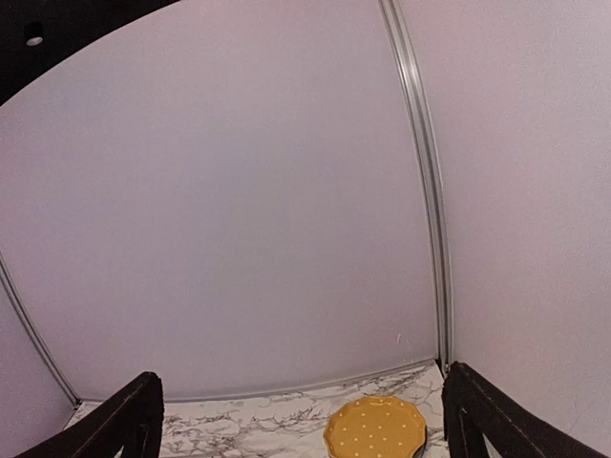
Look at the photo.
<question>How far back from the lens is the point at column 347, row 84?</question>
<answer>22.8 in</answer>
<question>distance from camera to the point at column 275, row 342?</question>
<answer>29.4 in</answer>
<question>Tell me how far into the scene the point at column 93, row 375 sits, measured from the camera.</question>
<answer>32.7 in</answer>
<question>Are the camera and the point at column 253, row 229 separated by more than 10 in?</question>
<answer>yes</answer>
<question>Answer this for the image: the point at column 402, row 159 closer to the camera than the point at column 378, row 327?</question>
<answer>yes</answer>
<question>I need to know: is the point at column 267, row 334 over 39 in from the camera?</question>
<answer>no</answer>
